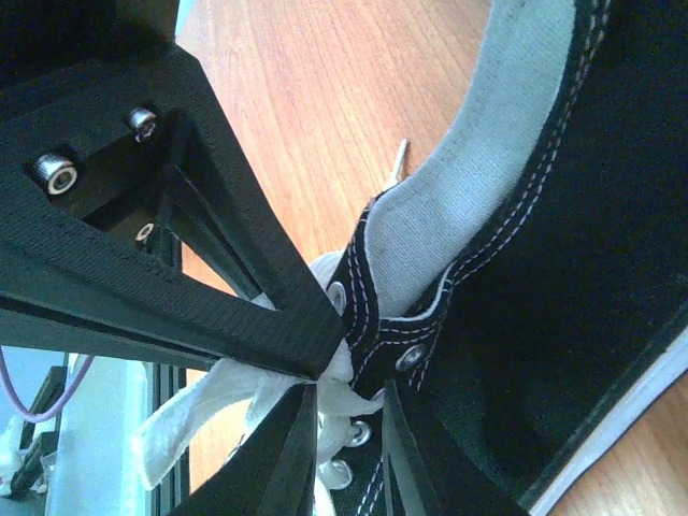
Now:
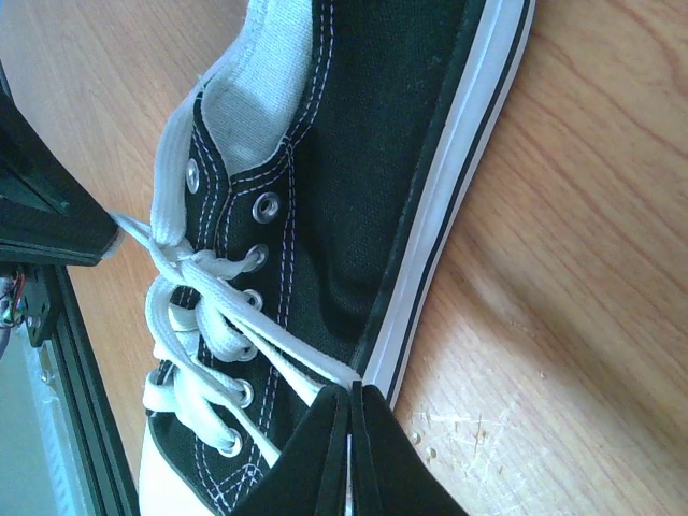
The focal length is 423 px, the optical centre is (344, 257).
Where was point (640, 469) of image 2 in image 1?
out of view
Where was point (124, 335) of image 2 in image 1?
hidden
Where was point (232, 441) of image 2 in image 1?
out of view
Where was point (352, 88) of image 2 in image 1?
[537, 253]
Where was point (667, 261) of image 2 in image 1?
out of view
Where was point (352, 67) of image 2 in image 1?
[545, 230]
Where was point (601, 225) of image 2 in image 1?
out of view
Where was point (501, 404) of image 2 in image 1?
out of view
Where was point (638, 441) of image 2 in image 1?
out of view
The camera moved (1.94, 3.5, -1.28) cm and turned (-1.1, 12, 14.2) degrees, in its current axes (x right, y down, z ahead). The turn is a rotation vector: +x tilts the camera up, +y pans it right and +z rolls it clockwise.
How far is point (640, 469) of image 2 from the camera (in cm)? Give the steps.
Match in image 1: out of view, so can't triangulate
Depth by eye ≈ 9.8 cm
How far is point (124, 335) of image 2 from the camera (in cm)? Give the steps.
Match in image 1: hidden, so can't triangulate
Depth by eye ≈ 27.2 cm
